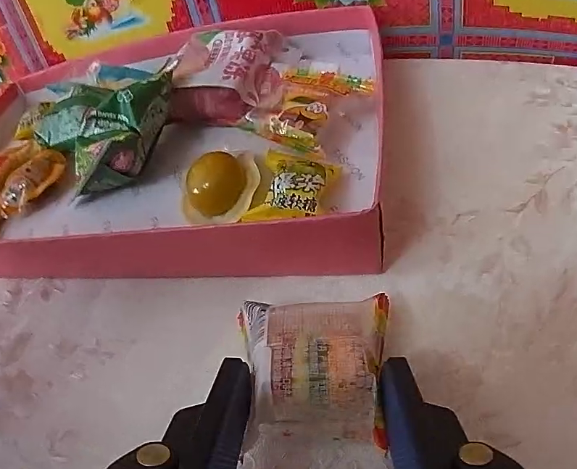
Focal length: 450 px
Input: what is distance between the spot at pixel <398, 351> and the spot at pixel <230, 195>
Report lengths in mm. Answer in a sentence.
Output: They're about 91 millimetres apart.
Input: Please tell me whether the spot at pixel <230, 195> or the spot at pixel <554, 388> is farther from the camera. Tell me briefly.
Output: The spot at pixel <230, 195>.
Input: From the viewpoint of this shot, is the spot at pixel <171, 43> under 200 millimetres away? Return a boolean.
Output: false
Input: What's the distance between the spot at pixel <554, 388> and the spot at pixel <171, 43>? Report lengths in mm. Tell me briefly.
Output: Looks like 284 millimetres.
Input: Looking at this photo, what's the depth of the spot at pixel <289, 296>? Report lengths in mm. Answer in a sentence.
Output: That's 155 millimetres.
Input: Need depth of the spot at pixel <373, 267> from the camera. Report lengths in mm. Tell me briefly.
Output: 149 millimetres from the camera.
